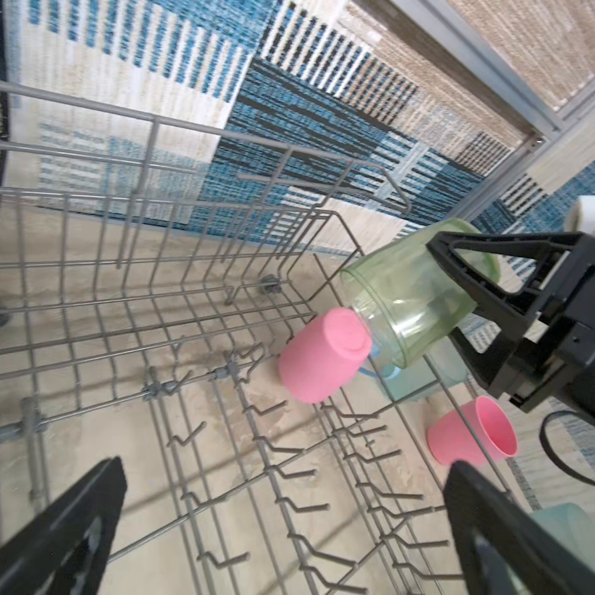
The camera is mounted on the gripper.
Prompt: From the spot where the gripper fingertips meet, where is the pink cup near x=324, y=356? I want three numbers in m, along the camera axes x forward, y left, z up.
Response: [0.243, -0.041, -0.014]

